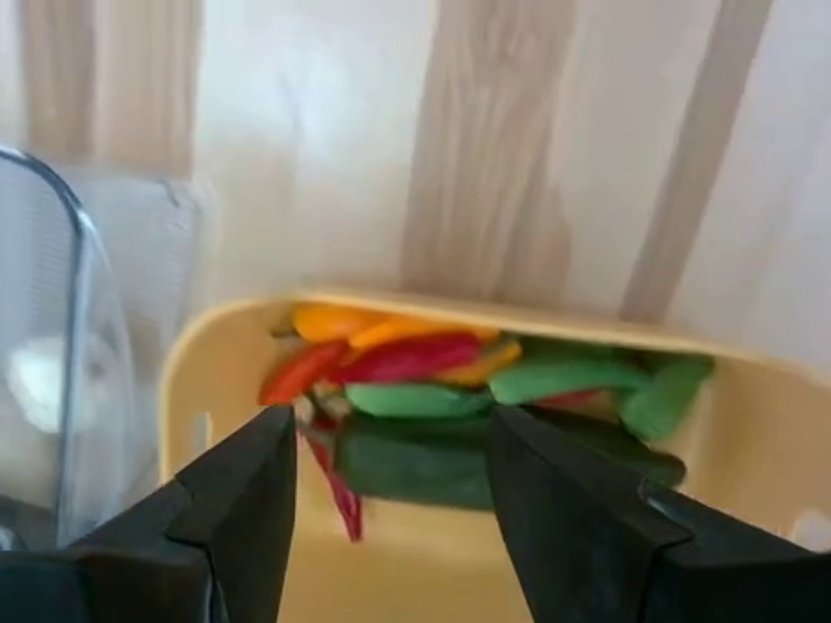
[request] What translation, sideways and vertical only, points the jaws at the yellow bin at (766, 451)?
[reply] 5.2 in right, then 1.9 in down
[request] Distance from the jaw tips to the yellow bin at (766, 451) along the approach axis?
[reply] 2.8 in
